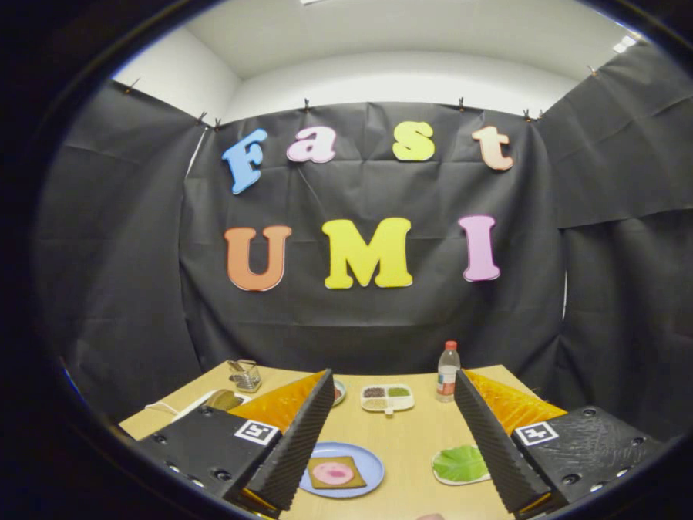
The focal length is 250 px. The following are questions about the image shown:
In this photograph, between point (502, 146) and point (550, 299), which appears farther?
point (502, 146)

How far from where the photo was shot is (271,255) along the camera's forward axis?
3.411 feet

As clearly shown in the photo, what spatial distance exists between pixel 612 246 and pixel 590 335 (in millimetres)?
433

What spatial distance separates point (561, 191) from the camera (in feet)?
2.51

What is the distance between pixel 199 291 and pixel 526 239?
1522 mm

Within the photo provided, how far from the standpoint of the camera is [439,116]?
956 mm

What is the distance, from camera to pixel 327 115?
102.8 cm

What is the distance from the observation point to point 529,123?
0.84 metres

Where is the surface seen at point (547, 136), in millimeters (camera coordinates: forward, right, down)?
(781, 955, -751)

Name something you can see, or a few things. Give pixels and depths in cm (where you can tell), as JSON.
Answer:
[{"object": "compartment dish", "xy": [386, 397], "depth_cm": 63.3}, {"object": "wooden table", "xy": [406, 443], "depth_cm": 41.3}, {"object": "red cap", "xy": [451, 346], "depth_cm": 58.1}, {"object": "toaster", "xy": [220, 400]}, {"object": "small white tray", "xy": [445, 481]}, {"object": "blue plate", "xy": [367, 462]}]

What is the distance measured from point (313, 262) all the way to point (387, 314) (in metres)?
0.38

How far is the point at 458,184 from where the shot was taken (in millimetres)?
933

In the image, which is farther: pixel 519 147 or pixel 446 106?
pixel 446 106

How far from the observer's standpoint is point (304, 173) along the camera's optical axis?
3.383 feet

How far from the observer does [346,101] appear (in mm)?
1031

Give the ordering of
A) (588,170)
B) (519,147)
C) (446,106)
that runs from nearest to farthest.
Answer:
(588,170) → (519,147) → (446,106)

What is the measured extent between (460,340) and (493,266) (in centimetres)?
38.9

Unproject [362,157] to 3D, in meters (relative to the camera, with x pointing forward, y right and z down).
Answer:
(0.998, 0.049, -0.508)
